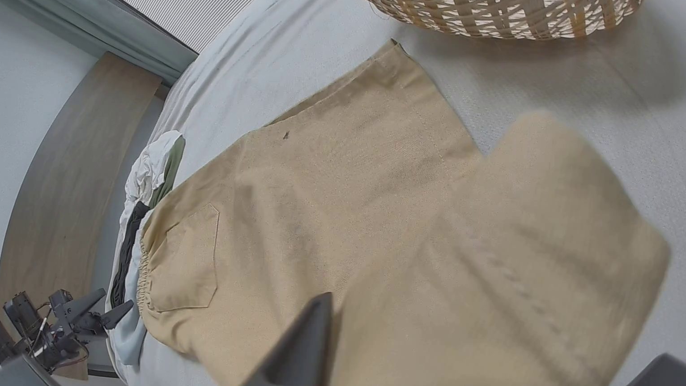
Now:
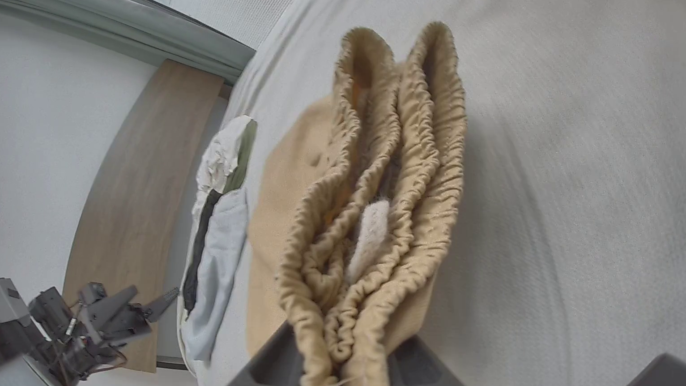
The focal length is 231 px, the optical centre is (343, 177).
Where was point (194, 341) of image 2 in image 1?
[123, 347]
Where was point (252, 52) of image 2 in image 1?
[194, 56]
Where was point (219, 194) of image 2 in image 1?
[146, 207]
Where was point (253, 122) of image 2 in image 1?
[182, 138]
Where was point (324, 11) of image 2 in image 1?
[257, 46]
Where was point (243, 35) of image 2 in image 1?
[189, 34]
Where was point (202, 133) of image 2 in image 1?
[134, 135]
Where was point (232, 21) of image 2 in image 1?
[179, 22]
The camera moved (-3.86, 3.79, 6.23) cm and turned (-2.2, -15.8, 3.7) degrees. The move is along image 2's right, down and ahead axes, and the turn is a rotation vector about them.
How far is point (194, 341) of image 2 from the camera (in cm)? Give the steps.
In image 1: (123, 347)
Lens distortion: too large to triangulate
Depth by eye ~ 36.2 cm
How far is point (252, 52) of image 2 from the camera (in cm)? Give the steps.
In image 1: (194, 56)
Lens distortion: too large to triangulate
Depth by eye ~ 117.7 cm
